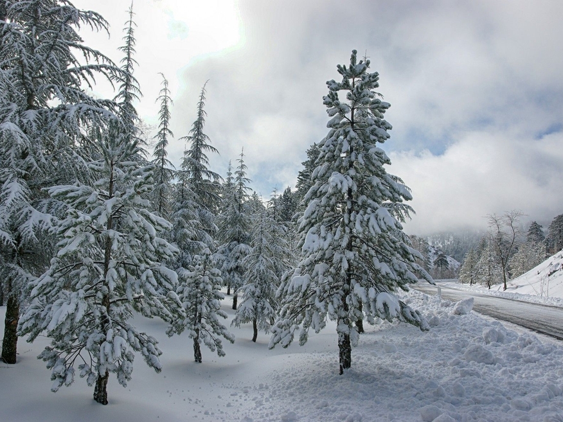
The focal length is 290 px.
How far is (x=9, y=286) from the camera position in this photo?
300 inches

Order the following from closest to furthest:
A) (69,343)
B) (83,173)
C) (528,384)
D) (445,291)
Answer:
(69,343) < (528,384) < (83,173) < (445,291)

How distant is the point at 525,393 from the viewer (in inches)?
273

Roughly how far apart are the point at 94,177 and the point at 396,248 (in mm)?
9738

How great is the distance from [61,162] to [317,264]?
27.7ft

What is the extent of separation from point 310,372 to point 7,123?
11.1 meters

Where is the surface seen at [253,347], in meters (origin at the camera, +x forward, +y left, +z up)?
(16.32, 1.59, -7.69)

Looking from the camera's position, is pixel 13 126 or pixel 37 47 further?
pixel 37 47

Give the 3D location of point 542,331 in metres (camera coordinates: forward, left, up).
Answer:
(11.88, -10.24, -4.75)

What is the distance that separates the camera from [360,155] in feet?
28.6

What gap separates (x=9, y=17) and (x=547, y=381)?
17940 mm

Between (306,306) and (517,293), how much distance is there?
32.4m

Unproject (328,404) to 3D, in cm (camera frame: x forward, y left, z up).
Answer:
(753, -121, -499)

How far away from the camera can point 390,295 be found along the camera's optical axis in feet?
26.6

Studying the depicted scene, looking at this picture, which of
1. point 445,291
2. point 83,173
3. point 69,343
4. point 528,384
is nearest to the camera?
point 69,343

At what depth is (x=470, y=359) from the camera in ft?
29.3

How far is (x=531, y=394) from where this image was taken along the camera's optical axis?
683 centimetres

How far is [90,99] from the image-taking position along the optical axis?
8811 millimetres

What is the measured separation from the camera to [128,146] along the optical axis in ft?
22.5

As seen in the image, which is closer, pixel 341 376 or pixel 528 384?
pixel 528 384

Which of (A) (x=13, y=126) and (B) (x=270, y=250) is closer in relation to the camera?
(A) (x=13, y=126)

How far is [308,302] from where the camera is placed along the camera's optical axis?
923 cm

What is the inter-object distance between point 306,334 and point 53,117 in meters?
10.2
